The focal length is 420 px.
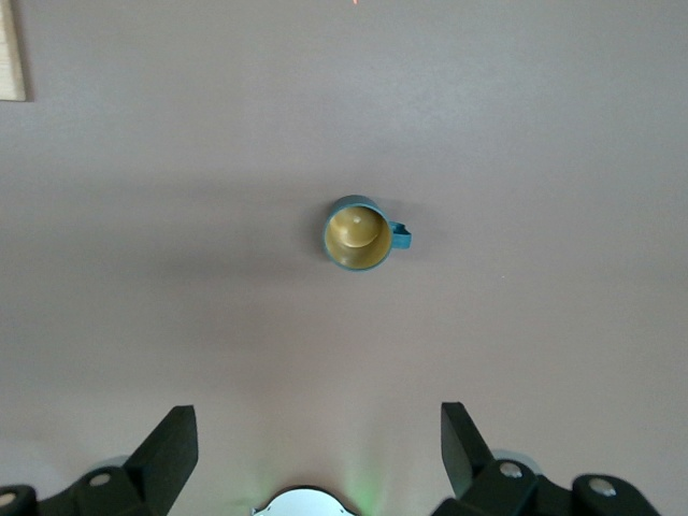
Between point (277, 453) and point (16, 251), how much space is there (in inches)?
19.67

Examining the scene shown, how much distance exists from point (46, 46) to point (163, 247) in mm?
284

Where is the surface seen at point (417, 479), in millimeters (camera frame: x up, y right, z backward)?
(-374, 121, -702)

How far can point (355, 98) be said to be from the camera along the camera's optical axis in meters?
0.53

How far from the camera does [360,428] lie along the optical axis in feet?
2.21

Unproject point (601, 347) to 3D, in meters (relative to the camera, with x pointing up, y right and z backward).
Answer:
(-0.134, 0.388, -0.628)

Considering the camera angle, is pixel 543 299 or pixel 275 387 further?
pixel 275 387

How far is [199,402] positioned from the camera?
2.171 ft

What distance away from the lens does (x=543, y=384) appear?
25.47 inches

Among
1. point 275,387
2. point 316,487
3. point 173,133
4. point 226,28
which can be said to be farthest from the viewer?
point 316,487

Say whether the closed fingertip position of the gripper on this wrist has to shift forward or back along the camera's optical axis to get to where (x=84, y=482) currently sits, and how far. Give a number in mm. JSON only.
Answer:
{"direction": "back", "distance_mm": 62}

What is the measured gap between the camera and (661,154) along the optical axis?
546mm

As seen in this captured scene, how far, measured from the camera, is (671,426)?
66.7 centimetres

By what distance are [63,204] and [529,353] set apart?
2.322ft

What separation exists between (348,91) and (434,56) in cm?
11.5

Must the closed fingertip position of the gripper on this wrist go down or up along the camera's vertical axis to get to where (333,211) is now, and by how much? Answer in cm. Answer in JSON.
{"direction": "up", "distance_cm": 12.3}

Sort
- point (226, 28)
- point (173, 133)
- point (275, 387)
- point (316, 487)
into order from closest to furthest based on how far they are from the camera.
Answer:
point (226, 28) → point (173, 133) → point (275, 387) → point (316, 487)

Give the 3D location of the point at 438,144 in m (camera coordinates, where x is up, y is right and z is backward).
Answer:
(0.151, 0.120, -0.546)

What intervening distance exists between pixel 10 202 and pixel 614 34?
82.0cm

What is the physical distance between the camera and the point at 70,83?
20.72 inches

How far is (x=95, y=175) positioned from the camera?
1.836 ft

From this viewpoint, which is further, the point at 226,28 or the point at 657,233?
the point at 657,233

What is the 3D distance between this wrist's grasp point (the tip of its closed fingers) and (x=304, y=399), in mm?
524

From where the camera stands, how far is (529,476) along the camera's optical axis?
10.1cm

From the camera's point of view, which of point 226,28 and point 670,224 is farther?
point 670,224

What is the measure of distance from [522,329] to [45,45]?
74.7 centimetres

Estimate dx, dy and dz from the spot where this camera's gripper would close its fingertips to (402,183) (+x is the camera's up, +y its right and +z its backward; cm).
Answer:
(16.3, 8.6, -39.7)
